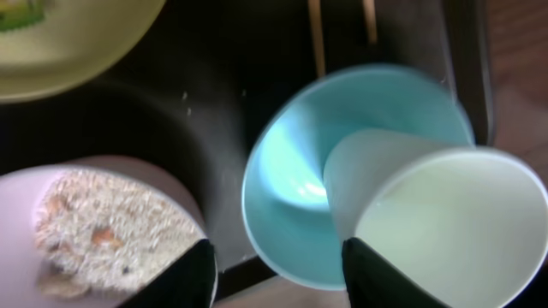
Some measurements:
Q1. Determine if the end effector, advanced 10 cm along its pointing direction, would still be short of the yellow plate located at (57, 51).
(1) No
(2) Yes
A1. 1

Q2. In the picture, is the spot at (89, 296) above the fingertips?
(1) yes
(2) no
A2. 2

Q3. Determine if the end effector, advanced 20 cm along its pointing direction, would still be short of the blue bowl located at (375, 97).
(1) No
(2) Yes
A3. 1

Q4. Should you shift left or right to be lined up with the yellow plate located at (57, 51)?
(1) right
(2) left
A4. 2

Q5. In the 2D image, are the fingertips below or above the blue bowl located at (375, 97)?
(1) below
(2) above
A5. 1

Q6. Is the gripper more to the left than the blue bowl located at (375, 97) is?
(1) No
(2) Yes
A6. 2

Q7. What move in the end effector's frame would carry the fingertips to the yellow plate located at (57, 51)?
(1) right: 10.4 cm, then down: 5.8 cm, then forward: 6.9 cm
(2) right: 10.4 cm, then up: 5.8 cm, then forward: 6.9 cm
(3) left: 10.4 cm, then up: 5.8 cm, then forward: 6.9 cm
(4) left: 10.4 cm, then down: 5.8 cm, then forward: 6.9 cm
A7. 3

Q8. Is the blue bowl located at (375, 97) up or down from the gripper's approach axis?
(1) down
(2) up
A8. 2

